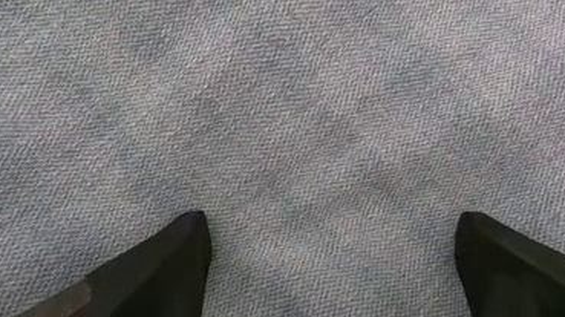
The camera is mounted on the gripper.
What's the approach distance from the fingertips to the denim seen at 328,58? 2.3 cm
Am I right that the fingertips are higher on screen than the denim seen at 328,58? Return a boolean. False
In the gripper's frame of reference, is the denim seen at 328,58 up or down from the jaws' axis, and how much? Up 3.7 cm
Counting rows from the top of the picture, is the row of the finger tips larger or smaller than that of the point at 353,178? Larger
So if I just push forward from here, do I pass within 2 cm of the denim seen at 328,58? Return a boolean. False
